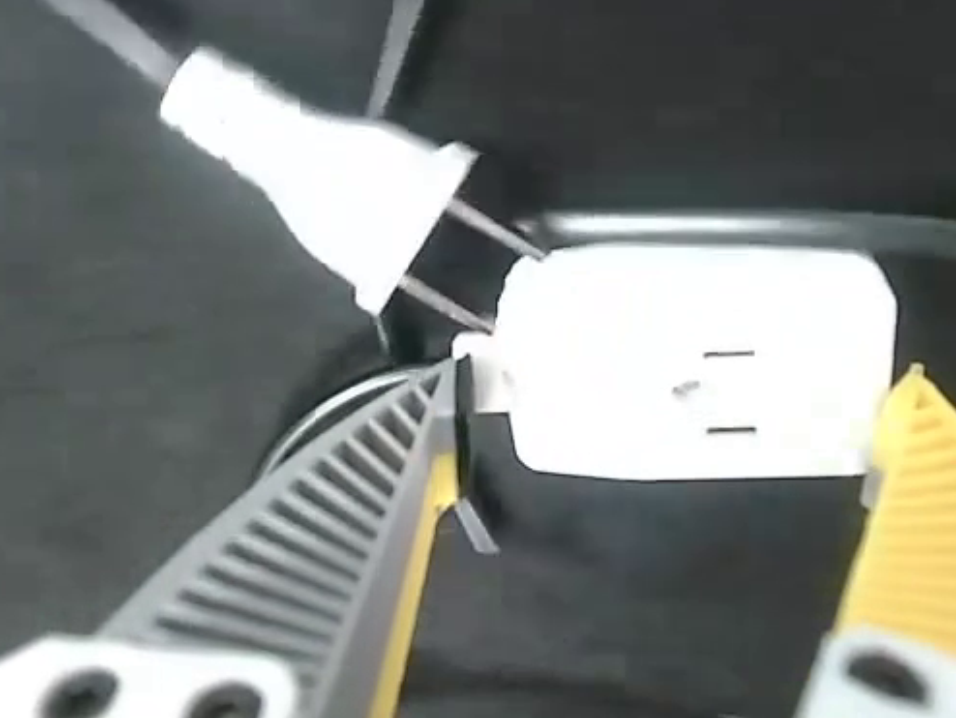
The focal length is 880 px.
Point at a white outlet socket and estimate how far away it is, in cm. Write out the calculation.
Location: (697, 360)
Edge pixels: (479, 359), (891, 368)
Span in pixels = sqrt((891 - 479)^2 + (368 - 359)^2) = 412 px
True span ≈ 5.4 cm
Distance from the camera = focal length * true span / span in pixels = 880 * 5.4 / 412 = 11.5 cm
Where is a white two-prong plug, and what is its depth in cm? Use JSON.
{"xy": [322, 177], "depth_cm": 11.1}
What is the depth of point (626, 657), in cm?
15.0
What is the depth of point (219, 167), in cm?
13.1
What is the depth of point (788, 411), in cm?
11.6
